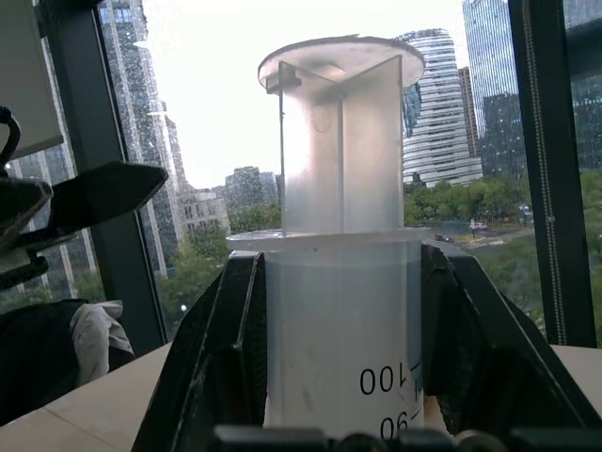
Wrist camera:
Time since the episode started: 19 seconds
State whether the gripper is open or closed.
The gripper is closed around an object.
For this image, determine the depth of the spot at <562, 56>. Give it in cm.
56.2
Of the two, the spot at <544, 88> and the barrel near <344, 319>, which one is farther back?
spot at <544, 88>
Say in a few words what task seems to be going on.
Gripping a large syringe
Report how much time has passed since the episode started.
19 seconds have passed since the episode started.
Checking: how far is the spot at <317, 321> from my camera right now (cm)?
7.9
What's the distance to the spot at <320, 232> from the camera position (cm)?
8.4
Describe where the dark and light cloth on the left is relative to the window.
The dark and light cloth is next to the window, in front of the glass.
